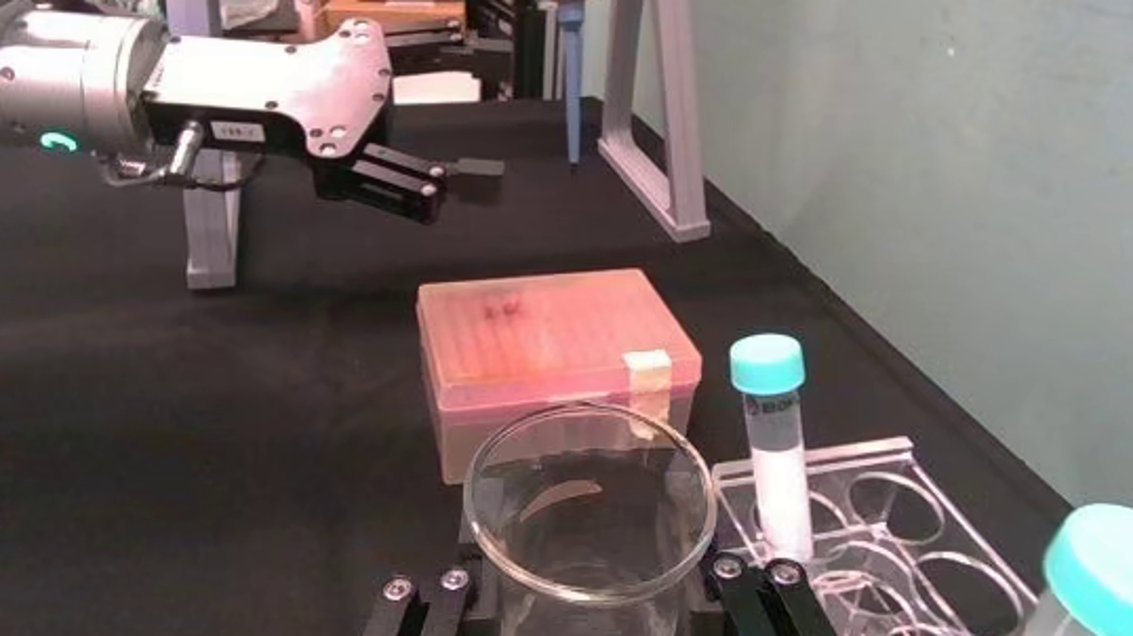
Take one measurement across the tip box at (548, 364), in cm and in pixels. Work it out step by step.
Physical size ~ 12.1 cm
Opposite edges: (427, 387), (690, 338)
Apparent size = sqrt((690 - 427)**2 + (387 - 338)**2) = 268 px
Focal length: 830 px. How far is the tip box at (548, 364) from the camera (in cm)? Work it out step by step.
Distance from the camera = focal length * physical size / apparent size = 830 * 12.1 / 268 = 37.5 cm
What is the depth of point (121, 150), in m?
0.340
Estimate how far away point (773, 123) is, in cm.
105.2
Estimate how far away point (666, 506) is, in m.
0.150
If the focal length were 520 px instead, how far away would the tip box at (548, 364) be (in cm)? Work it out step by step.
Distance from the camera = focal length * physical size / apparent size = 520 * 12.1 / 268 = 23.5 cm
